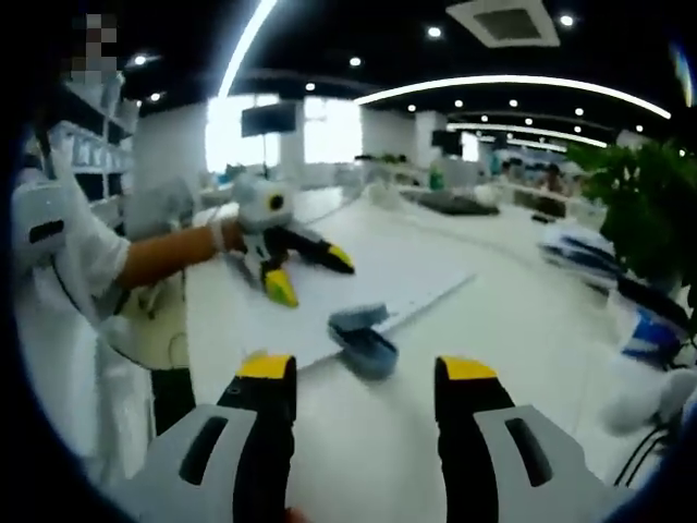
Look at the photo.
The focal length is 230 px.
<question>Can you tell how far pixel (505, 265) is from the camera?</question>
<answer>roughly 33.1 centimetres</answer>
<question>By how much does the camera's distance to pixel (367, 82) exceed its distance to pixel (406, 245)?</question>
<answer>roughly 339.0 centimetres</answer>
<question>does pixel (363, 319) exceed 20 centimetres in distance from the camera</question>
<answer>no</answer>
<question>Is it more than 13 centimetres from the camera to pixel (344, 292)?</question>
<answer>yes</answer>
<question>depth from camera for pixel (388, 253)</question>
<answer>roughly 38.2 centimetres</answer>
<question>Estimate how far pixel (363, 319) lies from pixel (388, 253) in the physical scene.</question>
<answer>roughly 23.1 centimetres</answer>
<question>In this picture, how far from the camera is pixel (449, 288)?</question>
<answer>roughly 27.6 centimetres</answer>
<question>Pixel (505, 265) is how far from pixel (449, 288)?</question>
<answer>roughly 14.2 centimetres</answer>
